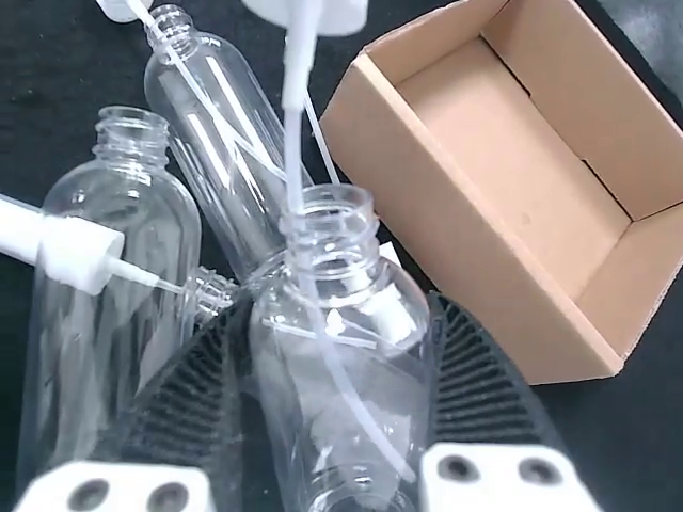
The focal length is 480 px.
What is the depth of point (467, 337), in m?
0.110
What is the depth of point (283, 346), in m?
0.110
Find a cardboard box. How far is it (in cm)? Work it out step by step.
Location: (448, 204)
Opposite edges: (410, 22), (652, 316)
Size in pixels = √((652 - 410)² + (316 - 22)²) = 381 px
Actual size ≈ 15.7 cm
Distance = focal length × actual size / size in pixels = 480 × 15.7 / 381 = 19.8 cm
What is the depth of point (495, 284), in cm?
19.3
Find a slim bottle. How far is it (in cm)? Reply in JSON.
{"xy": [219, 128], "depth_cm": 17.9}
